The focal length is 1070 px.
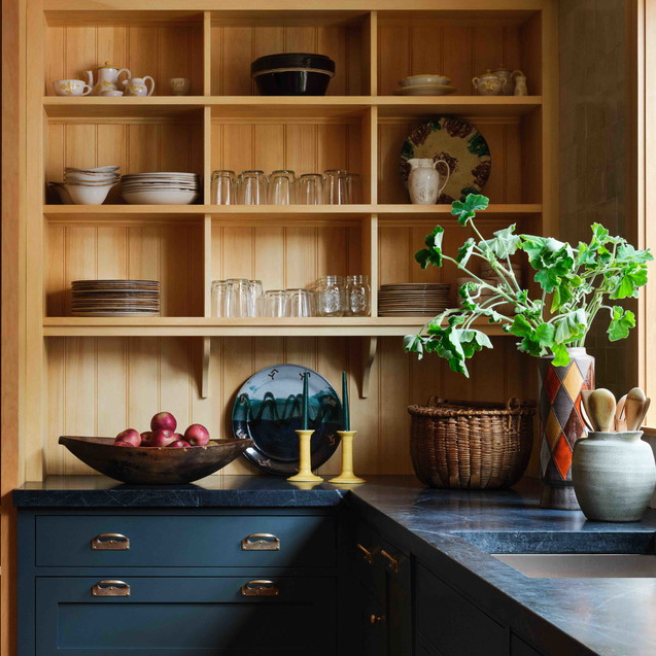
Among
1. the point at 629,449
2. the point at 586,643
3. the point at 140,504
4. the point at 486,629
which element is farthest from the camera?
the point at 140,504

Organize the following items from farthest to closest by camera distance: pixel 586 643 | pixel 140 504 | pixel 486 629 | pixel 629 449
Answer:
1. pixel 140 504
2. pixel 629 449
3. pixel 486 629
4. pixel 586 643

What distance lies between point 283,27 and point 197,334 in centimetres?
112

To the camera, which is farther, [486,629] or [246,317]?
[246,317]

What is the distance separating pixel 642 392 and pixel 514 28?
168cm

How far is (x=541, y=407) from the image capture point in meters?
2.85

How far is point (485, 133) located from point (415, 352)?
80 centimetres

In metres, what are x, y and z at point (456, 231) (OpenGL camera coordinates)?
(0.44, 0.33, -3.68)

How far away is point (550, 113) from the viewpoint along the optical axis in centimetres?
349

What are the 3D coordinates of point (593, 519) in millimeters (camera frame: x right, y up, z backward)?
(614, -444, -2522)

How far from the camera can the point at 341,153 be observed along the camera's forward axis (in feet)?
12.2

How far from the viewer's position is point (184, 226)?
11.8 feet

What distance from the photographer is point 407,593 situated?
2439mm

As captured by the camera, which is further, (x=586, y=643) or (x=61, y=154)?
(x=61, y=154)

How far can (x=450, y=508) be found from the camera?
2.82 meters

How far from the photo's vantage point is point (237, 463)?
3639mm

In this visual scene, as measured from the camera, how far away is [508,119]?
3.71 metres

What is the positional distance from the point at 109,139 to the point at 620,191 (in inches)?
66.5

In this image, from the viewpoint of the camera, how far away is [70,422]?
357cm

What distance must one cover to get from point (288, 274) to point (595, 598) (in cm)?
216

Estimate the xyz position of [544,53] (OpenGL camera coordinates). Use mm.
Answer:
(689, 879, -3480)

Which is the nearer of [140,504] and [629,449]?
[629,449]

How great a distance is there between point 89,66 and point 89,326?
927mm
